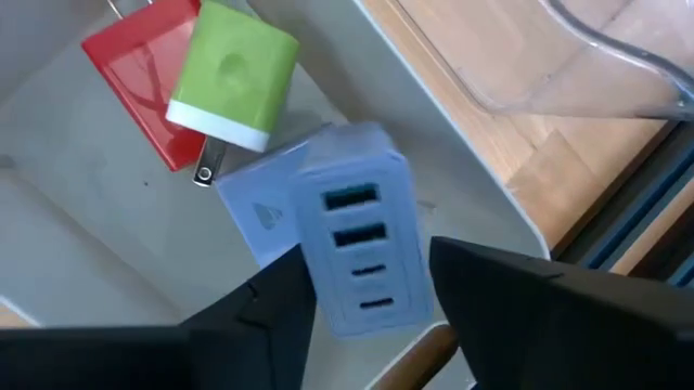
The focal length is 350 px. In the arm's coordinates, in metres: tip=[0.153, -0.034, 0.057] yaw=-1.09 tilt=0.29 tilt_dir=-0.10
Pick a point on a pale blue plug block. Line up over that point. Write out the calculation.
Pale blue plug block: pixel (358, 244)
Spot straight below the gripper: (379, 253)
Error right in the image ≈ -0.013 m
Error up in the image ≈ 0.010 m
Image right, in the arm's axes = (cos(yaw), sin(yaw)) = (cos(-1.09), sin(-1.09)) = (0.462, -0.887)
Image up, in the arm's axes = (-sin(yaw), cos(yaw)) = (0.887, 0.462)
Move = error right · image right + error up · image up = -0.013 · (0.462, -0.887) + 0.010 · (0.887, 0.462) = (0.003, 0.016) m
Goal = tip + move = (0.153, -0.034) + (0.003, 0.016) = (0.156, -0.018) m
Distance to move = √(0.003² + 0.016²) = 0.016 m
Lined up before the move (within 0.02 m)? 0.016 < 0.02, so yes
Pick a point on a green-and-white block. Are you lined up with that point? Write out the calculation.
Green-and-white block: pixel (231, 74)
Spot straight below the gripper: (379, 253)
Error right in the image ≈ -0.045 m
Error up in the image ≈ 0.055 m
Image right, in the arm's axes = (cos(yaw), sin(yaw)) = (cos(-1.09), sin(-1.09)) = (0.462, -0.887)
Image up, in the arm's axes = (-sin(yaw), cos(yaw)) = (0.887, 0.462)
Move = error right · image right + error up · image up = -0.045 · (0.462, -0.887) + 0.055 · (0.887, 0.462) = (0.028, 0.065) m
Goal = tip + move = (0.153, -0.034) + (0.028, 0.065) = (0.181, 0.031) m
Distance to move = √(0.028² + 0.065²) = 0.071 m
Lined up (within 0.02 m)? 0.071 ≥ 0.02, so no
